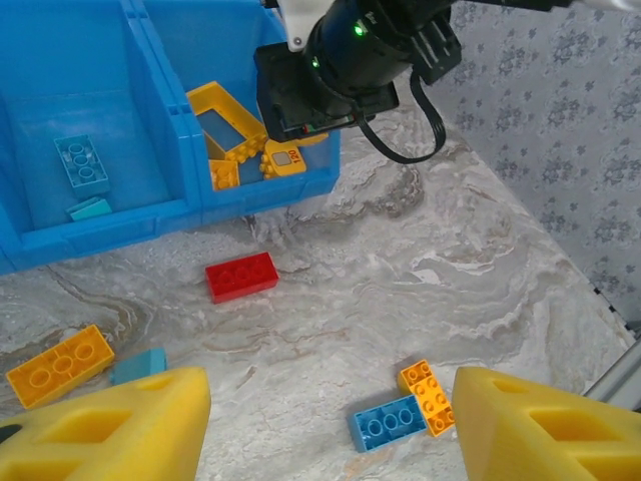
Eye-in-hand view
Input: With the origin at the blue brick @ 386,423 and x increasing to the left in the image, is the long orange brick @ 60,366's x coordinate positive or negative?
Output: positive
Input: After a left-right mirror of this image, would the long orange brick @ 60,366 sit in the right or left half?
Output: right
Input: Going left to right through the image, is the blue brick @ 386,423 the first of the red brick @ 240,276 and the blue brick @ 386,423 you would count?
Output: no
